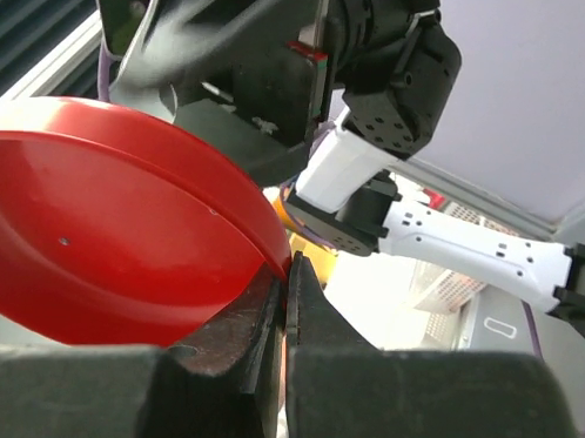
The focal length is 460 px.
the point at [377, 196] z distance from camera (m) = 0.53
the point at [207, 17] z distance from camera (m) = 0.16
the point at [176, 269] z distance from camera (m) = 0.17
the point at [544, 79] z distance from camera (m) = 0.63
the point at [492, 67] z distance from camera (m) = 0.65
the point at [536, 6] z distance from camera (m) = 0.56
